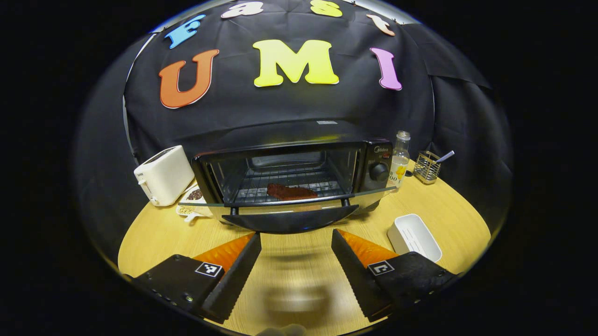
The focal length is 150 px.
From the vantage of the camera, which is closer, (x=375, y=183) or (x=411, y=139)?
(x=375, y=183)

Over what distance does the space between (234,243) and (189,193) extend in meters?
0.372

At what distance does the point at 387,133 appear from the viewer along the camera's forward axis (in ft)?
1.941

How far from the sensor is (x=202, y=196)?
35.5 centimetres

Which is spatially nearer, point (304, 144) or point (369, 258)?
point (369, 258)

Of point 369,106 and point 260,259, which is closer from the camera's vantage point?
point 260,259

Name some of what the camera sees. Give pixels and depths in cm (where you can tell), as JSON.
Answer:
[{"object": "white toaster", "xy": [163, 174]}, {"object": "white empty tray", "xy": [414, 236], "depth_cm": 20.2}, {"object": "clear bottle", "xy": [400, 161]}, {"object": "black electric oven", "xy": [373, 161], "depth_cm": 20.5}, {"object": "wire holder", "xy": [427, 166]}]

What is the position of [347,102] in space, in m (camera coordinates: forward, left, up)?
(0.512, -0.197, 0.309)

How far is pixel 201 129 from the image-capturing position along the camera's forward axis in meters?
0.467

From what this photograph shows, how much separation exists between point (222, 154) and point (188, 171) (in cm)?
39.9

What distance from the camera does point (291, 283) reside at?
0.549 feet

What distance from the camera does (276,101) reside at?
48.3 centimetres

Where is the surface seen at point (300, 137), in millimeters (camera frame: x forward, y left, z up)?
(217, -4, 57)

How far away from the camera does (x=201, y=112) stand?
1.444 feet

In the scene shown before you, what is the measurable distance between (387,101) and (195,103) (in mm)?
816

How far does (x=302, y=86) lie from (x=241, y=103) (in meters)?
0.235

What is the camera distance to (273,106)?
19.15 inches

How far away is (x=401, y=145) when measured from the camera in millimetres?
289
